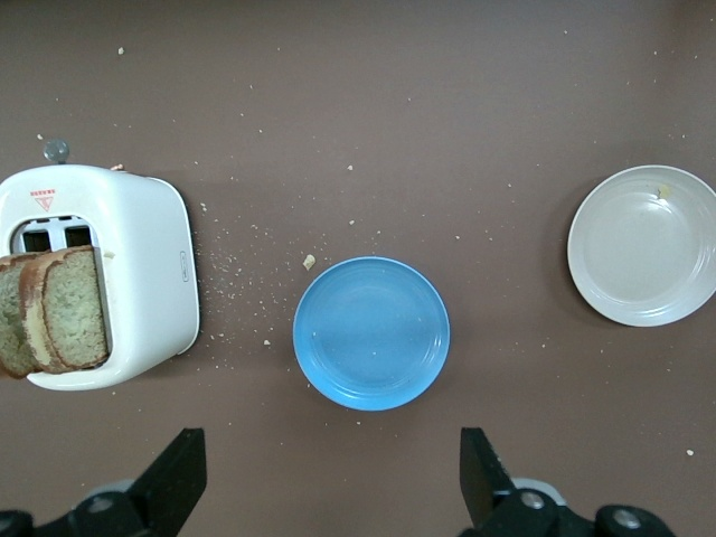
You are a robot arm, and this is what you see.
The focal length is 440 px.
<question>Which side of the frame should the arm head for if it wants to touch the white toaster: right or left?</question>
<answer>left</answer>
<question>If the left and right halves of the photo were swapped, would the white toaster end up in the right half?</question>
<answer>yes</answer>
